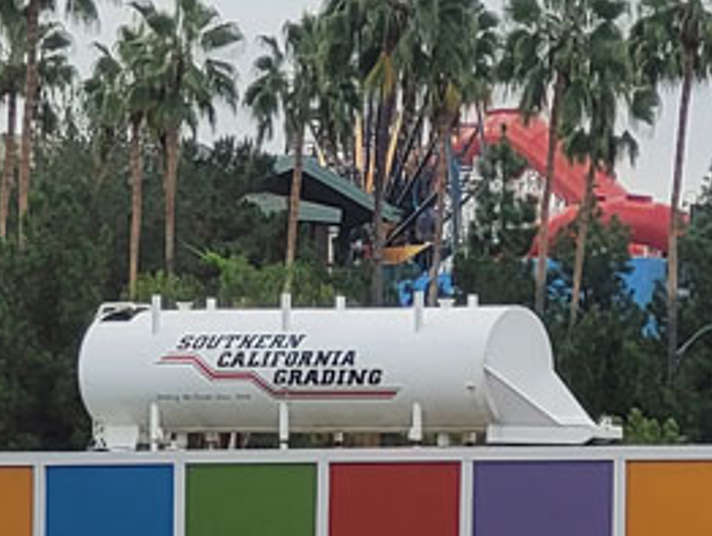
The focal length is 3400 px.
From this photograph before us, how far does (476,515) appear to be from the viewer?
75.7 feet

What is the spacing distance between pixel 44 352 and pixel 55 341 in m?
0.97

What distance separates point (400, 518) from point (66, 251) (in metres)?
44.3

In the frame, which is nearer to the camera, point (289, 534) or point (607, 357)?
point (289, 534)

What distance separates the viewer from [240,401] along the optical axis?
1078 inches

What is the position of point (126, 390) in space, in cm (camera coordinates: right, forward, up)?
(-190, 2811, -101)

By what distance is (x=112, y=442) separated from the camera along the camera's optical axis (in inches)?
1108

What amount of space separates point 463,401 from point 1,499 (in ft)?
14.0

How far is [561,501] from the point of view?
22.9 metres

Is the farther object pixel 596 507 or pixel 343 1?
pixel 343 1

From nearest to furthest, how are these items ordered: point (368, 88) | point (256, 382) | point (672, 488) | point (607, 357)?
point (672, 488) → point (256, 382) → point (607, 357) → point (368, 88)

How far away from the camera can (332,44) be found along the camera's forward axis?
253ft

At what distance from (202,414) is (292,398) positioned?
2.43 feet

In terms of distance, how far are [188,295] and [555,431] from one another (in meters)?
53.1

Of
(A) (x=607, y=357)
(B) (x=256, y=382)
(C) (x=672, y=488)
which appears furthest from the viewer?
(A) (x=607, y=357)

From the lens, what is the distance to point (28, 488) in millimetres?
24216

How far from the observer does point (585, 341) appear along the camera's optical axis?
6846 centimetres

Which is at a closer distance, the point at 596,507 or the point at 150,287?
the point at 596,507

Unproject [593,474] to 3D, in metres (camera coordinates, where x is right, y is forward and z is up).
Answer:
(1.60, 22.84, -1.39)

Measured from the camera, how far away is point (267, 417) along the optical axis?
2731 cm

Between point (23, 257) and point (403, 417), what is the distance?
40780mm

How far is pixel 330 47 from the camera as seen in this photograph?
77.2m

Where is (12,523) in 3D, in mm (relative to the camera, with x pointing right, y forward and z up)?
(-2460, 24273, -1828)
